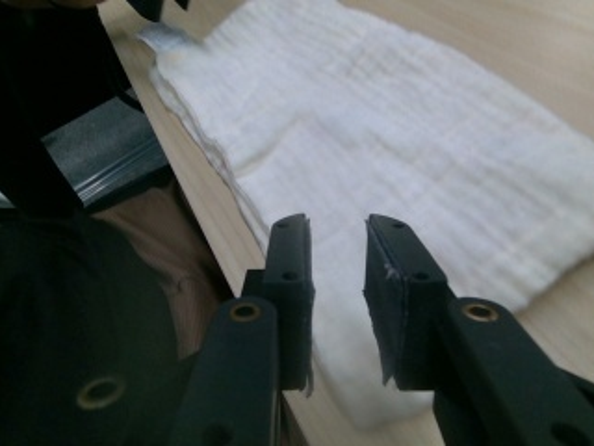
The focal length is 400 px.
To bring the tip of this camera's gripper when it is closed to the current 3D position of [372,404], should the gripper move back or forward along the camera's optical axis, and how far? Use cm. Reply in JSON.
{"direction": "forward", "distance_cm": 2.4}

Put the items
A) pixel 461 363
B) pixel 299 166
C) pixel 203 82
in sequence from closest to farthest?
pixel 461 363
pixel 299 166
pixel 203 82

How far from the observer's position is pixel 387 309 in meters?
0.082

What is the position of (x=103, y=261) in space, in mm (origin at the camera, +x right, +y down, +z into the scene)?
(-139, 27, 290)

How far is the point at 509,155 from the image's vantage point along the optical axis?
177 mm

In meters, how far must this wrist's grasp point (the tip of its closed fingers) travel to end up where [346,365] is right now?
0.057

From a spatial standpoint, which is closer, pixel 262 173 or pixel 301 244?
pixel 301 244

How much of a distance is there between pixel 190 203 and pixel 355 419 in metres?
0.138

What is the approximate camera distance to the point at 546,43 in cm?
21.1

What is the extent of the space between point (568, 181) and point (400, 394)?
11.0 centimetres

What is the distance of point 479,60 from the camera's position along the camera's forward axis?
21.7 centimetres

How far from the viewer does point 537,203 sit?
16.0cm

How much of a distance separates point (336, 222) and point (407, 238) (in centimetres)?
9.4

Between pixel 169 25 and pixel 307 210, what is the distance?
0.871 feet

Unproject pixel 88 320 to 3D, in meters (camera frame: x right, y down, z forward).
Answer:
(-0.124, 0.058, 0.240)

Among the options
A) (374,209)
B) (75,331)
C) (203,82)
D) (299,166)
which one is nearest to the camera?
(374,209)

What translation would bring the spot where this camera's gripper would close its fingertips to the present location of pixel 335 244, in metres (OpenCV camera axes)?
(0.006, 0.003, 0.064)

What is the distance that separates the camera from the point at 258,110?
0.241m

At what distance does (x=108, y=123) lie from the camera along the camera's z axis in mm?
1610

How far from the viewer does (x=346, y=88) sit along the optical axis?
23.2cm

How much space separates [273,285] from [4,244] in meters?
0.287

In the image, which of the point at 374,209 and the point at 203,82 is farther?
the point at 203,82

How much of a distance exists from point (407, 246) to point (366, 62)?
17.9 centimetres

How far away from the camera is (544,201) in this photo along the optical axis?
16.0cm

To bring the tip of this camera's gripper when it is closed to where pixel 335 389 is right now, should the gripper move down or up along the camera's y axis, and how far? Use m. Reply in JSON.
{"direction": "down", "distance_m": 0.052}

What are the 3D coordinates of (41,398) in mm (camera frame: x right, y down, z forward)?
(-125, 86, 198)

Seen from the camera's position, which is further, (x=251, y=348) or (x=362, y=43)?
(x=362, y=43)
